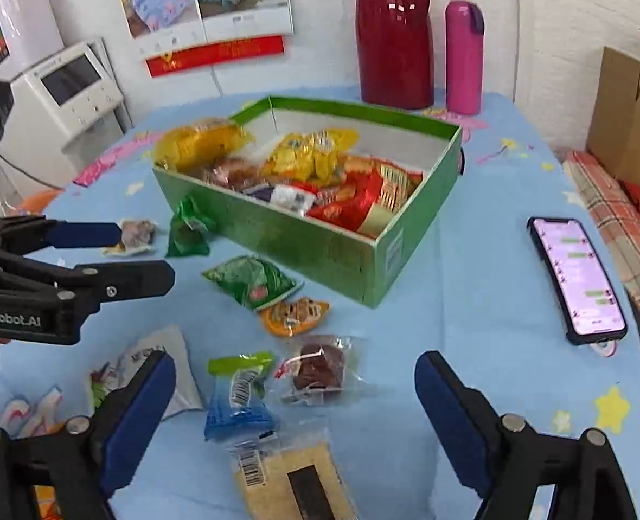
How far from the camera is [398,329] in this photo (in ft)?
0.79

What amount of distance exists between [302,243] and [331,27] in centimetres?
54.1

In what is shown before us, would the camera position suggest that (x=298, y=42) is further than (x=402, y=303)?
Yes

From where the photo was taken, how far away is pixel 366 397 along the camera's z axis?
0.677 feet

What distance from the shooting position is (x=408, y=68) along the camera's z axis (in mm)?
473

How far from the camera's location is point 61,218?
0.44 meters

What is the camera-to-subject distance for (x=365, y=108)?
370 mm

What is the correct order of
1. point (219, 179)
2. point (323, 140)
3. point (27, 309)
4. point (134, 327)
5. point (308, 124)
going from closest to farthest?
point (27, 309) → point (134, 327) → point (219, 179) → point (323, 140) → point (308, 124)

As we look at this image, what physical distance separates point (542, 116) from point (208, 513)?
2.741 ft

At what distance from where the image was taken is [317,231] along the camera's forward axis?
230mm

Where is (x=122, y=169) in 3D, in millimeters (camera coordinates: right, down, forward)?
(-357, -167, 516)

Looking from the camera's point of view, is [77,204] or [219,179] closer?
[219,179]

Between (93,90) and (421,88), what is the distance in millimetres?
758

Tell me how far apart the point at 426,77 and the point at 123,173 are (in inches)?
21.70

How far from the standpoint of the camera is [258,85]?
26.47 inches

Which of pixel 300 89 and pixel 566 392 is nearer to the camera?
pixel 566 392

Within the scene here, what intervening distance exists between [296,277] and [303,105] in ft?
0.86

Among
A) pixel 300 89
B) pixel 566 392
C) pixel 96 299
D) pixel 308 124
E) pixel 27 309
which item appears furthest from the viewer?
pixel 300 89

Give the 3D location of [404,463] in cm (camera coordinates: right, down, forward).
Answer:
(5.4, 12.3, 17.2)

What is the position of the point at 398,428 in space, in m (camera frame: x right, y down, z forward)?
(0.051, 0.106, 0.189)

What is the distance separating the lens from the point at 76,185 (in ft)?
1.71

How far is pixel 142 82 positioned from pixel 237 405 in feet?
2.80

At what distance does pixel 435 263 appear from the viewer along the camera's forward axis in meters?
0.28
